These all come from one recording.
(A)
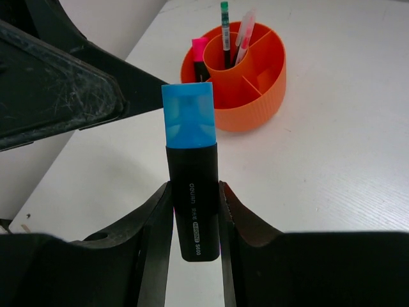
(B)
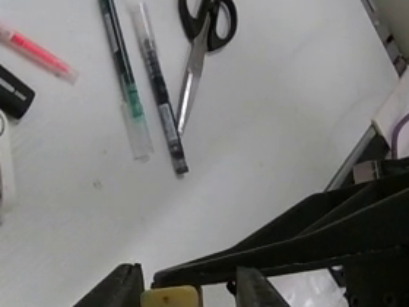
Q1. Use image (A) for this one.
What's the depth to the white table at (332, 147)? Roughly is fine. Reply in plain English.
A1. Depth: 359 mm.

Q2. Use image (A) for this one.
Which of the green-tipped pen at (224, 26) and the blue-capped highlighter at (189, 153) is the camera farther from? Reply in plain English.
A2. The green-tipped pen sits farther back.

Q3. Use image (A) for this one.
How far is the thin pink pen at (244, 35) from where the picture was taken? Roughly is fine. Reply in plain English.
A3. 298 mm or so.

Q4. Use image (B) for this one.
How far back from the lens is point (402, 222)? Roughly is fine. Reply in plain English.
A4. It's 144 mm away.

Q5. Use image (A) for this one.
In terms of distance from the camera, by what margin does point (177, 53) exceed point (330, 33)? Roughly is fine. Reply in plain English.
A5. Just about 96 mm.

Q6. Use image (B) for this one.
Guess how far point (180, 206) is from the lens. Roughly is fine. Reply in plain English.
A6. Close to 462 mm.

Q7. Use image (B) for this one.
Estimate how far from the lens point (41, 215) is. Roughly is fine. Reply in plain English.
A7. Roughly 382 mm from the viewpoint.

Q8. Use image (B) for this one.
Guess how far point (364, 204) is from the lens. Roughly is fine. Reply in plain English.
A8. 179 mm or so.

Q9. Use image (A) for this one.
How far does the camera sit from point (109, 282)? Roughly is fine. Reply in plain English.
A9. 53 mm.

